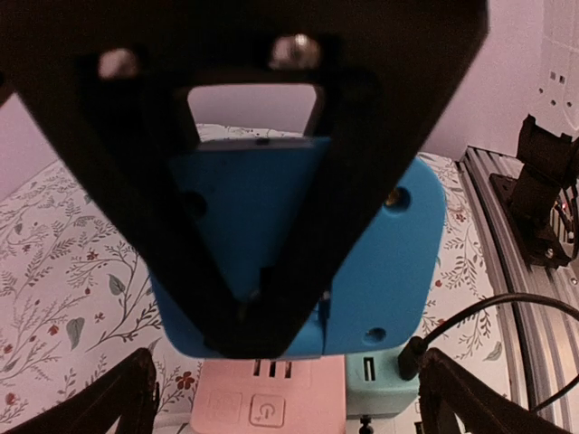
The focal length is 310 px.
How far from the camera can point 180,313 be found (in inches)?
2.54

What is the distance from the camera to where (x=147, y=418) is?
0.266ft

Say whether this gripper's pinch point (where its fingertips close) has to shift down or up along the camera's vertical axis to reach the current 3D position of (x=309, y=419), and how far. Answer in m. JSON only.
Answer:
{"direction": "down", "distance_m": 0.024}

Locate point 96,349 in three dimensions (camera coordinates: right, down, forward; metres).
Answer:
(-0.154, 0.111, 0.200)

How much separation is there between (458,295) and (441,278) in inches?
0.98

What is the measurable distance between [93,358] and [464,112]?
2.099 ft

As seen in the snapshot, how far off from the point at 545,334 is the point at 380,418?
0.593 ft

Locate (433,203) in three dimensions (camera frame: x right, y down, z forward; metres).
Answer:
(0.030, -0.002, 0.058)

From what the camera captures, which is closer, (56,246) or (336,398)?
(336,398)

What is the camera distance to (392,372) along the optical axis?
12.4 cm

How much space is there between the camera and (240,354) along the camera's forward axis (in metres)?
0.064

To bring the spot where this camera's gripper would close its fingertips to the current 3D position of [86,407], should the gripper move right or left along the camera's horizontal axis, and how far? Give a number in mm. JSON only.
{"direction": "left", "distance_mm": 50}

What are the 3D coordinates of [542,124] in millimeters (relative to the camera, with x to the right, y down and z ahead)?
(284, -98, 253)

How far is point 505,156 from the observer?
49.4 centimetres

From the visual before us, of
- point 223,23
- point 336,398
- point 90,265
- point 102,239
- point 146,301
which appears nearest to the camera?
point 223,23

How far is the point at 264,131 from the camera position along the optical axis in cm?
54.4

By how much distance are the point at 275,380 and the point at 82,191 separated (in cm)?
42.1

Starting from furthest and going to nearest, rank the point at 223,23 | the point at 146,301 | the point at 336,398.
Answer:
the point at 146,301 > the point at 336,398 > the point at 223,23

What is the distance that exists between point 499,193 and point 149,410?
0.471 m

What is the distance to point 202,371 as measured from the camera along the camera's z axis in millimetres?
112

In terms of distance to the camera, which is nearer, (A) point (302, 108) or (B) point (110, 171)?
(B) point (110, 171)

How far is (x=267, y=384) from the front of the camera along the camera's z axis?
4.24 inches

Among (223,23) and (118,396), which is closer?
(223,23)

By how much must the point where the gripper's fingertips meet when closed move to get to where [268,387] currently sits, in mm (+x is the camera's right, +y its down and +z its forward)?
(-8, 16, 14)

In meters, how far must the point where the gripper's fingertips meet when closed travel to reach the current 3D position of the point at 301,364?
0.025

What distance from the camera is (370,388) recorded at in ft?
0.392

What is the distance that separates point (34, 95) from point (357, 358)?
14.6 cm
